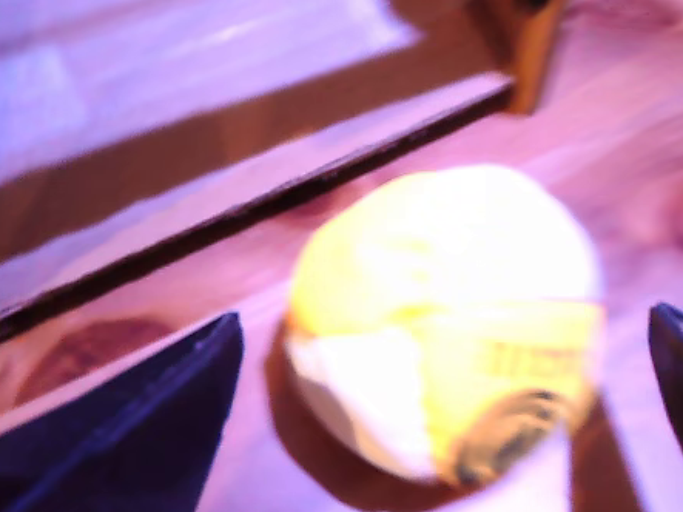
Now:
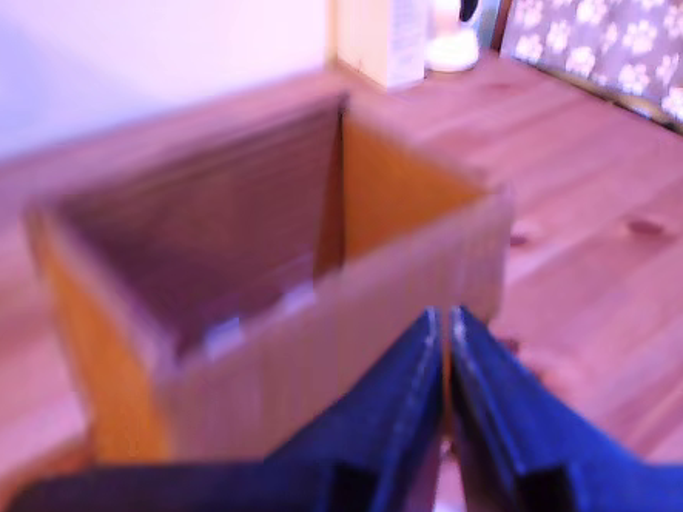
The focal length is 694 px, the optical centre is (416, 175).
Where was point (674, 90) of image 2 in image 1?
out of view
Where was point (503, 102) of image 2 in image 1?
out of view
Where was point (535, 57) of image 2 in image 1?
out of view
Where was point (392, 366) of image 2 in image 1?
on the gripper
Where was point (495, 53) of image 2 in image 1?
out of view
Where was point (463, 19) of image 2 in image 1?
out of view
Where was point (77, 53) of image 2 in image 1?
out of view
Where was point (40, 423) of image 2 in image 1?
out of view
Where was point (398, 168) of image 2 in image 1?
out of view
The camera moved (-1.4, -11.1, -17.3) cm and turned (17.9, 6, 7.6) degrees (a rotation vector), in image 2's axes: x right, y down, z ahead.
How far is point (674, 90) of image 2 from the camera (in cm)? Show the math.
Same point in image 1: out of view, so can't triangulate
Depth by eye ≈ 70.2 cm
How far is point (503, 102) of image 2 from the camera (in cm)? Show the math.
Same point in image 1: out of view, so can't triangulate
Depth by eye ≈ 71.6 cm
